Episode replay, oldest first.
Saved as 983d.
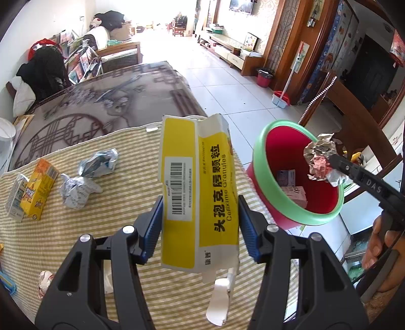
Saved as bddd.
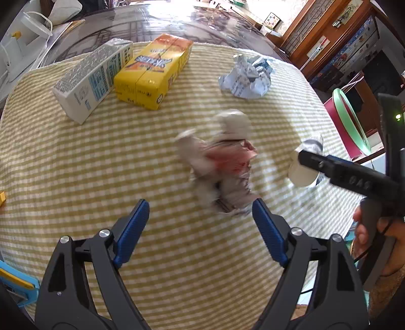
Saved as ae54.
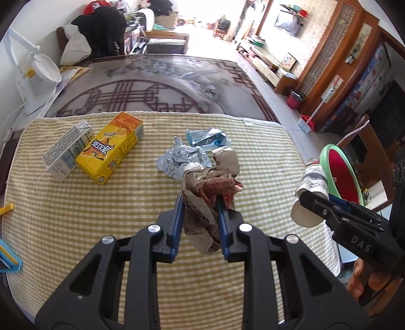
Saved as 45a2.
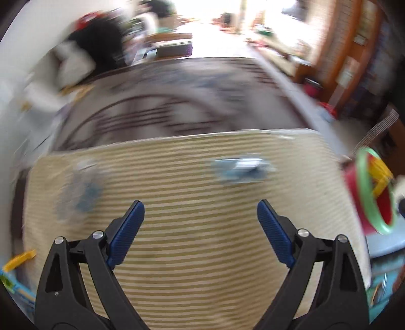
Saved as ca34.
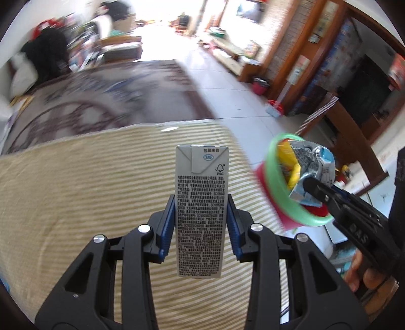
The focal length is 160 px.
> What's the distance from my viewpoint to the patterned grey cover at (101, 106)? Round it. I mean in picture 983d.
37cm
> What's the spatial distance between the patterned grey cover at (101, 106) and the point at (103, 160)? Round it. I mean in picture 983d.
23cm
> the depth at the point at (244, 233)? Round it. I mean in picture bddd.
15cm
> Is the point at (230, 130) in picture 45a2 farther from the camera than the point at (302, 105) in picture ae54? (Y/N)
N
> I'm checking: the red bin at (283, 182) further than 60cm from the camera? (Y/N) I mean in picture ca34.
N
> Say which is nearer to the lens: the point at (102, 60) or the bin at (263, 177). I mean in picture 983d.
the bin at (263, 177)
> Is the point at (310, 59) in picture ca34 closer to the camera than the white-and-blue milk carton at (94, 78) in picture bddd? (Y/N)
N
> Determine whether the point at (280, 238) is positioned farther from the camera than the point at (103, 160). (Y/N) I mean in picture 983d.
N
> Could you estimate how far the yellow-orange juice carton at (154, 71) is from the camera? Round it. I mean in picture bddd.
15cm
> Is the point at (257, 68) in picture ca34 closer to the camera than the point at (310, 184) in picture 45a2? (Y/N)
N
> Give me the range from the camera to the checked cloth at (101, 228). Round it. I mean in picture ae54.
18cm
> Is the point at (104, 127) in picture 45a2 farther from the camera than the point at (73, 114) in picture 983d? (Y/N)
N
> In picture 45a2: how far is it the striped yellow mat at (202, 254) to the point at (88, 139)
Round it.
32cm
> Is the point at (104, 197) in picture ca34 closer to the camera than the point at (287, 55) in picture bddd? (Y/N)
Y
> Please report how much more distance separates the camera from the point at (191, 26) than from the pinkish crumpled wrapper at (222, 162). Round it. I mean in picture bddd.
16cm
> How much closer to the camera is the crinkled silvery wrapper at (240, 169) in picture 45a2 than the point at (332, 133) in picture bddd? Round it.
7cm
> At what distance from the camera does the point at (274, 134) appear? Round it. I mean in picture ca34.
172cm
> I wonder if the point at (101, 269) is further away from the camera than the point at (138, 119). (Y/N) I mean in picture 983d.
N
